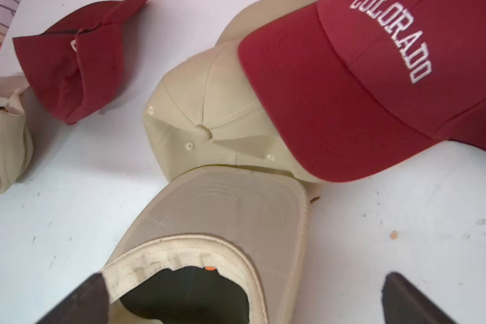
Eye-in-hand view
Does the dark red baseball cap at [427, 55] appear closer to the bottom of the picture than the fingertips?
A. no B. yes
A. no

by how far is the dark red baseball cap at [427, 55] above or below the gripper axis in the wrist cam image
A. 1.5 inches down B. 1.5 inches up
B. 1.5 inches up

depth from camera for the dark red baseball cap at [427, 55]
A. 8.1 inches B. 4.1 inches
A. 8.1 inches

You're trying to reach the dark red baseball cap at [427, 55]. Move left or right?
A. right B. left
A. right

